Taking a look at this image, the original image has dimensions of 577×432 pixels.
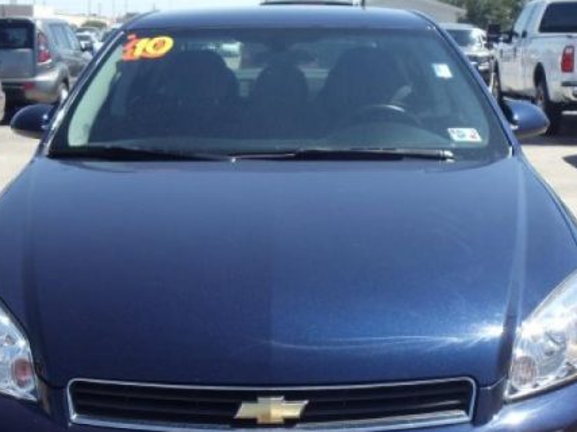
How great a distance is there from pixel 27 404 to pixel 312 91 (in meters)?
1.85

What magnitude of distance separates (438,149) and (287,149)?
536mm

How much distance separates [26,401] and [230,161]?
1302 millimetres

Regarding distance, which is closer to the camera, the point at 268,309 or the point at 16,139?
the point at 268,309

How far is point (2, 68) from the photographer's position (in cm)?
1468

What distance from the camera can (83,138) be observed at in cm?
347

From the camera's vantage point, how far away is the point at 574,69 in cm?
1293

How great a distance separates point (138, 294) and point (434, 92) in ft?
5.79

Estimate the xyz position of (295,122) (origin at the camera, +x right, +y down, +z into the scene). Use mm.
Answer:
(24, -346, 3474)

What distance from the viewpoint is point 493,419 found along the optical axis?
7.05 ft

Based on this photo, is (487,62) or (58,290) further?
(487,62)

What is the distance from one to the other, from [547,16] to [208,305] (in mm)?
12880

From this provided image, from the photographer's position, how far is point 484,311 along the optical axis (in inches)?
90.6

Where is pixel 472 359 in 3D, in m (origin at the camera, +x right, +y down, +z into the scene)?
(0.42, 0.33, 2.19)

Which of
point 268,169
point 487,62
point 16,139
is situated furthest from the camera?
point 487,62

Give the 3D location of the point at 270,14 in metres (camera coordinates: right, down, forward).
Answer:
(-0.08, -0.89, 4.18)

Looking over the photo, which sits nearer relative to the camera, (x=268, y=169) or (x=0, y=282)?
(x=0, y=282)

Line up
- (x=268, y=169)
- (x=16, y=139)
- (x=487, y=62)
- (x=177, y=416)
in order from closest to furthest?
(x=177, y=416), (x=268, y=169), (x=16, y=139), (x=487, y=62)

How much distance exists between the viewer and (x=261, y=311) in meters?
2.26

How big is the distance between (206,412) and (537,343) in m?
0.82

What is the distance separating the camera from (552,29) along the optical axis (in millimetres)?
14068

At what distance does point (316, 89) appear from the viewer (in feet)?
11.9

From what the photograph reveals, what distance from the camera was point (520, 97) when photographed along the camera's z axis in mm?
15688
